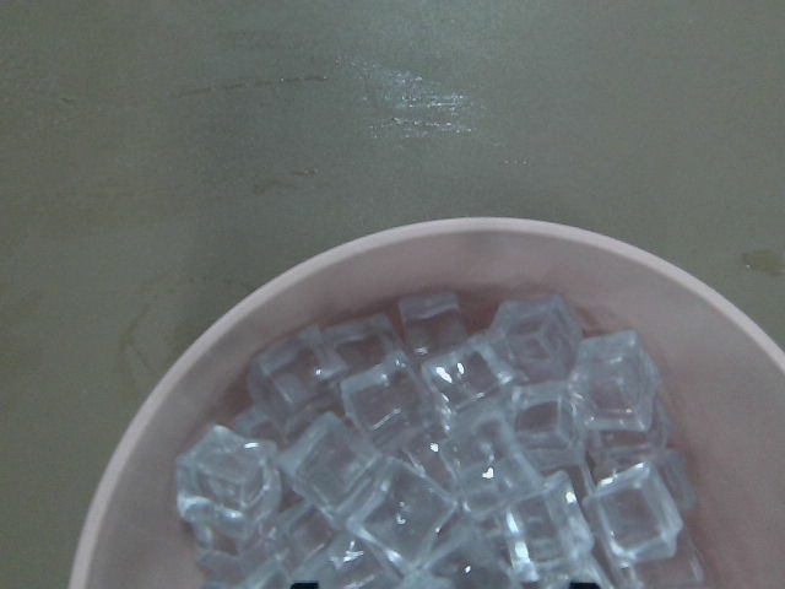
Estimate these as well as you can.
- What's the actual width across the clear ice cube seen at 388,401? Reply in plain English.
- Somewhere near 2.5 cm.
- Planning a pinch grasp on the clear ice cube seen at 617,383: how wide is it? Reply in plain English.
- 2.9 cm, roughly.
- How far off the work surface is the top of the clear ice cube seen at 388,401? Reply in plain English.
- It reaches 5.8 cm.
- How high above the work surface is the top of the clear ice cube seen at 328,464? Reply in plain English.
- It reaches 6.2 cm.
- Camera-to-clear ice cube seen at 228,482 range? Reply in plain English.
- Roughly 16.5 cm.
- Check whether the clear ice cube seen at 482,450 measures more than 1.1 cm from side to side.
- Yes
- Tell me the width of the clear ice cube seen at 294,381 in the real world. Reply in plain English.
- 2.7 cm, roughly.
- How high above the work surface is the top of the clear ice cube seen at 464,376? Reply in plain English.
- Its top is 5.9 cm up.
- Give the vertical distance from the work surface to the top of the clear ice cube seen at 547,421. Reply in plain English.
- Its top is 6.0 cm up.
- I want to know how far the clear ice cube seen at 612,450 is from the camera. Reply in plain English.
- About 18.0 cm from the camera.
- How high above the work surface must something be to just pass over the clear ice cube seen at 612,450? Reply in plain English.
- Its top is 5.9 cm up.
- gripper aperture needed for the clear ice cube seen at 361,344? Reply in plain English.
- Just about 2.0 cm.
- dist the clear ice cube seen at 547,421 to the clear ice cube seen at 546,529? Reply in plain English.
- Estimated: 3.2 cm.
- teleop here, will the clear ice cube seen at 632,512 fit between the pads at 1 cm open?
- No
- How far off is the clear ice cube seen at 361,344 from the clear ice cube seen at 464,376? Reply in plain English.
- That's roughly 3.5 cm.
